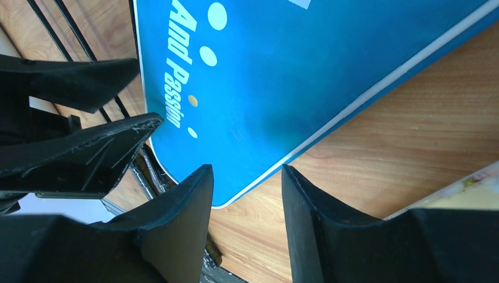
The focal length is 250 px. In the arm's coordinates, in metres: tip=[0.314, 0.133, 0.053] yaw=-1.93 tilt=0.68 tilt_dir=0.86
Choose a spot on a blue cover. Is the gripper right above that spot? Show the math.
Blue cover: pixel (265, 69)
Spot straight below the gripper: (258, 151)
Gap right in the picture: about 0.005 m
Gap up in the picture: about 0.057 m
Picture right, in the arm's axes = (cos(yaw), sin(yaw)) = (cos(-1.93), sin(-1.93)) = (-0.352, -0.936)
Picture up, in the arm's axes = (-sin(yaw), cos(yaw)) = (0.936, -0.352)
Move = gap right * picture right + gap up * picture up = 0.005 * (-0.352, -0.936) + 0.057 * (0.936, -0.352) = (0.052, -0.025) m
Target = tip + move = (0.314, 0.133) + (0.052, -0.025) = (0.366, 0.108) m
Length of the move = sqrt(0.052^2 + (-0.025)^2) = 0.058 m
Lined up (within 0.02 m)? 0.058 >= 0.02, so no
